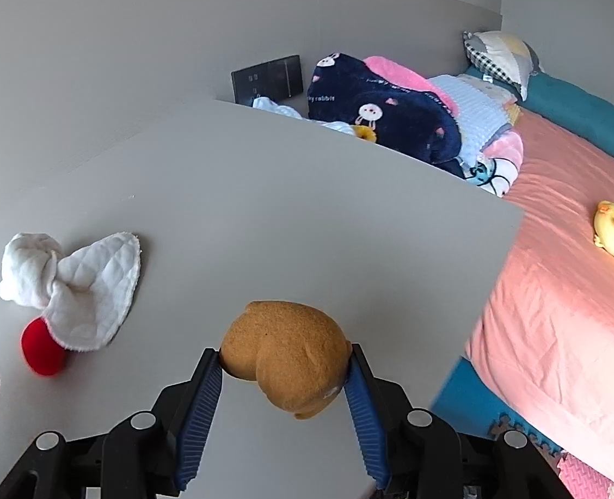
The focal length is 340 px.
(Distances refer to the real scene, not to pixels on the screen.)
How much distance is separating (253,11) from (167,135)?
294 mm

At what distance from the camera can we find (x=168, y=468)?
0.06 meters

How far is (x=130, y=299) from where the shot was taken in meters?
0.21

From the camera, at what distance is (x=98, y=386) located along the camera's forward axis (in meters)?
0.17

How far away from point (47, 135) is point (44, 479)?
0.46 m

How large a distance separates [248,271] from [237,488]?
14.7 cm

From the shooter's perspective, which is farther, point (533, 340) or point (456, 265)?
point (533, 340)

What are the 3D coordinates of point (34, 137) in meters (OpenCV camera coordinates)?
(-0.355, -0.159, 0.316)

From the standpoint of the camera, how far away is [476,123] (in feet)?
2.46

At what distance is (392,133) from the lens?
0.51 m

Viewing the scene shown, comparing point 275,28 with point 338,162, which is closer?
point 338,162

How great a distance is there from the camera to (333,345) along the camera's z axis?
10.4 centimetres

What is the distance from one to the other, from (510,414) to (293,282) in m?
0.98

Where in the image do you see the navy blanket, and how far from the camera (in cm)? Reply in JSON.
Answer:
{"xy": [388, 118], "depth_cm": 51.5}

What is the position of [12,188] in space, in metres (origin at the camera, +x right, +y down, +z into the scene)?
(-0.392, -0.094, 0.316)

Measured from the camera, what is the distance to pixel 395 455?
0.219ft

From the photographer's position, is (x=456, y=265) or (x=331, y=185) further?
(x=331, y=185)

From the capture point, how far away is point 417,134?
0.50 m
